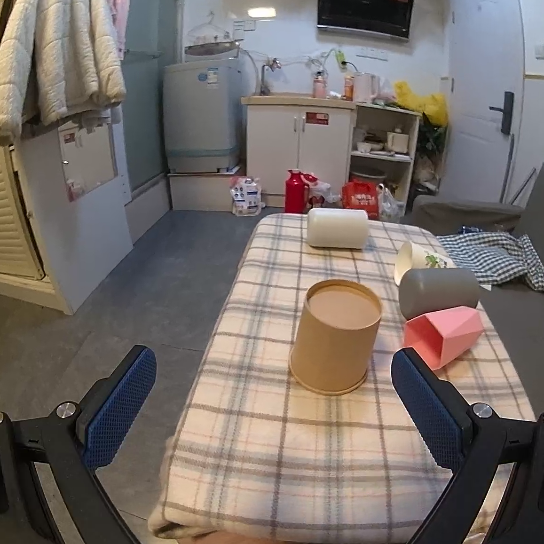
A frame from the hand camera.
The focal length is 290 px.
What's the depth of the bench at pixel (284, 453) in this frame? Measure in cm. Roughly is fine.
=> about 21cm
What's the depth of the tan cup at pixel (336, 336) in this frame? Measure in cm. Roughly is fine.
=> about 23cm
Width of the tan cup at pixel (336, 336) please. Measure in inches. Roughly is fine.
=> about 3in
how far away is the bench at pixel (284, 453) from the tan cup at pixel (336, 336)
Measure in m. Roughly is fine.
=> about 0.11m
